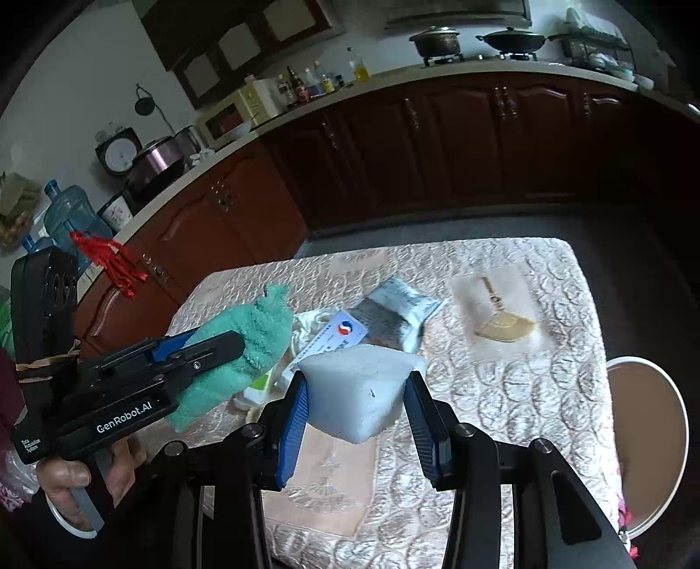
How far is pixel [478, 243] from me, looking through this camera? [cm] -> Around 38 cm.
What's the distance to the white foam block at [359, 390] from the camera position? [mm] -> Around 102 mm.
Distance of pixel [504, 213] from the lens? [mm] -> Around 1176 mm.
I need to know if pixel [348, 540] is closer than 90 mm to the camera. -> No.
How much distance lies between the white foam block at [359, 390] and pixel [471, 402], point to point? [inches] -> Around 7 in.
